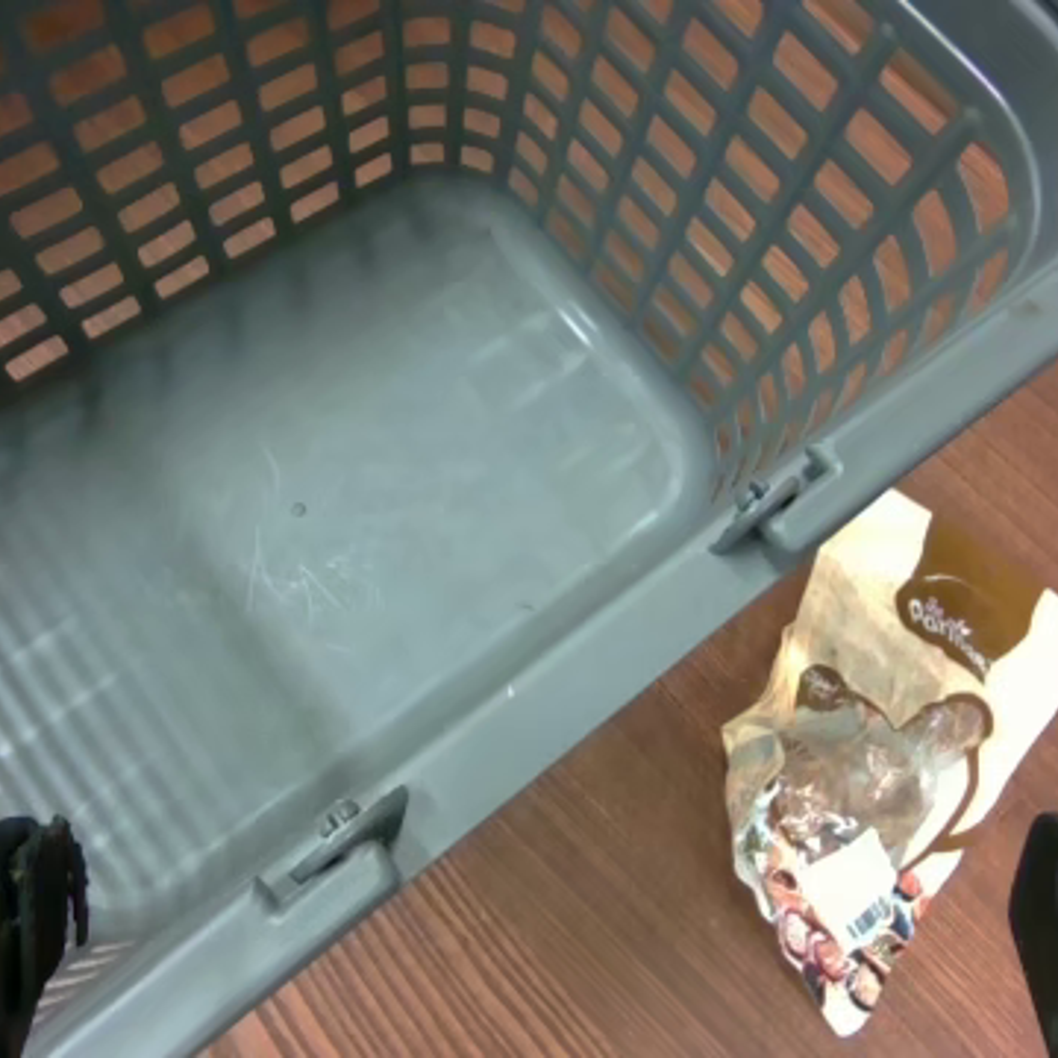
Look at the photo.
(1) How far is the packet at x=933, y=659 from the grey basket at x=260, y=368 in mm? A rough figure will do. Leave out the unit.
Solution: 338
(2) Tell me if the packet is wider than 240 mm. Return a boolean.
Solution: false
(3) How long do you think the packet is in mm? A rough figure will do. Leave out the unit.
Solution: 196
